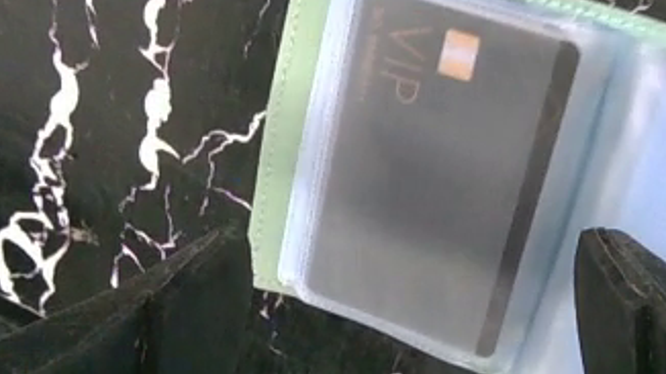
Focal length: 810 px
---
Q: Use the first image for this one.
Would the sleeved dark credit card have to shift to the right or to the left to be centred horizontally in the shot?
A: left
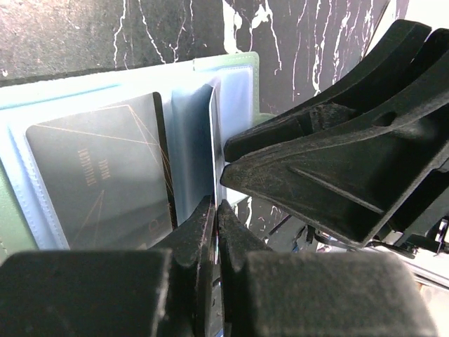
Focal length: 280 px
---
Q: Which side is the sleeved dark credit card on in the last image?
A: left
